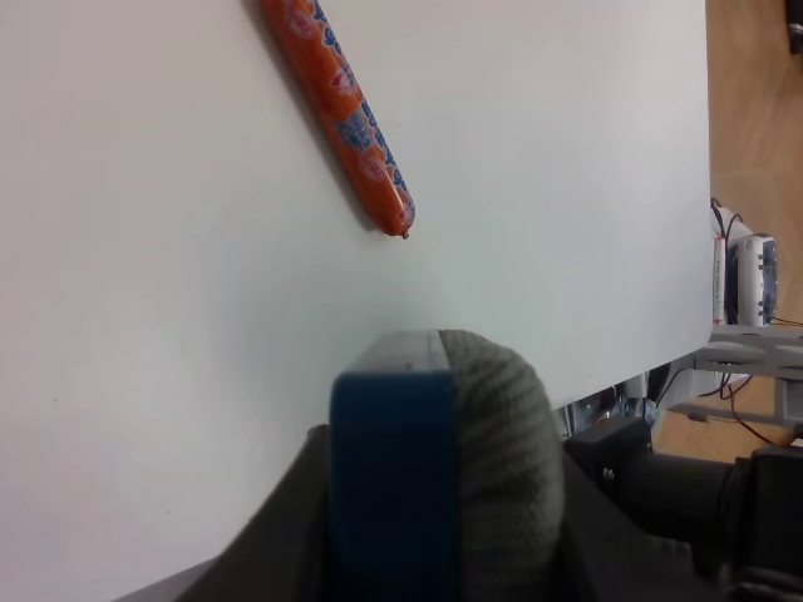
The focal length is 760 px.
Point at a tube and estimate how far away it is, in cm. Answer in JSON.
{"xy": [336, 105], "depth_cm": 44.7}
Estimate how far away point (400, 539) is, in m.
0.082
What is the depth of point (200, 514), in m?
0.412
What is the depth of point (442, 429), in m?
0.082
